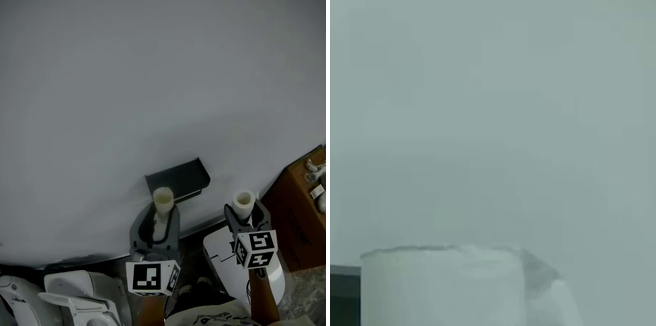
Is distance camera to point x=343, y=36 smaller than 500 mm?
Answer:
yes
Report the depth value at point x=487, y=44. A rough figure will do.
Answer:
The depth at point x=487, y=44 is 355 mm.
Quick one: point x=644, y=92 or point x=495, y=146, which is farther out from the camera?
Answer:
Between point x=495, y=146 and point x=644, y=92, the more distant from the lens is point x=644, y=92.
